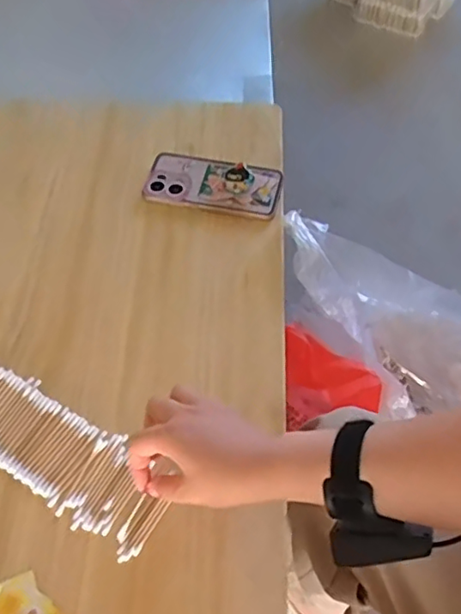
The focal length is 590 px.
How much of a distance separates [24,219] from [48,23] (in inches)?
30.61

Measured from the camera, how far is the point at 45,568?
0.515 meters

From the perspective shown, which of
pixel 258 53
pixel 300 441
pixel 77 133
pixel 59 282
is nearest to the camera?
pixel 300 441

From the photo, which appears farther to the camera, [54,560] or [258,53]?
[258,53]

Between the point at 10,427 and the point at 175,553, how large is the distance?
195mm

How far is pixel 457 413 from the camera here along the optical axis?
36.8 cm

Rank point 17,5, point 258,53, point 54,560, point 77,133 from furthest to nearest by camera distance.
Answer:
point 17,5, point 258,53, point 77,133, point 54,560

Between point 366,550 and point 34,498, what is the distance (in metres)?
0.293

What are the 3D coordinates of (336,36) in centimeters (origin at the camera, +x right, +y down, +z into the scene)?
(32.7, -83.8, 179.1)

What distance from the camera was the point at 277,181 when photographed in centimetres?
71.5

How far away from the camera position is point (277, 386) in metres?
0.585

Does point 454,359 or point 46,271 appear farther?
point 454,359

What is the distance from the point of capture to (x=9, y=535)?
52.9cm

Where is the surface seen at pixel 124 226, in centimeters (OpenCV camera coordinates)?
(-12.2, -9.4, 70.2)

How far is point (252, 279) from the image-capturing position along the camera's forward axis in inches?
26.08

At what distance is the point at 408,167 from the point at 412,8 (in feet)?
1.717

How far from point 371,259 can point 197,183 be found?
0.388 meters

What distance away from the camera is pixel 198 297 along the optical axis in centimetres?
65.8

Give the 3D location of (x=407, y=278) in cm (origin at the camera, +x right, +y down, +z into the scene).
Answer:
(31.6, -5.2, 103.5)

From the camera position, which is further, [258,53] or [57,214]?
[258,53]

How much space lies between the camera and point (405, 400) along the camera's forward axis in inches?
34.71

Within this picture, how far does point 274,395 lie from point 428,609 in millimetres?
222

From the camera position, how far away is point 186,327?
2.098 ft
